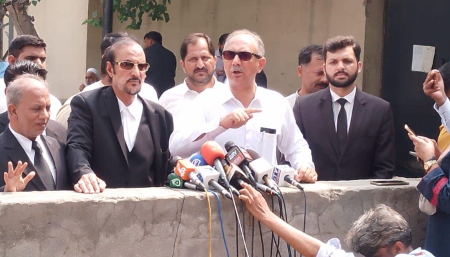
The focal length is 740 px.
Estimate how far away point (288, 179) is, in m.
4.133
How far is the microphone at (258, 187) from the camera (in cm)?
392.2
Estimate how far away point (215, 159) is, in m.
3.973
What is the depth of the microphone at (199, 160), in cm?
407.4
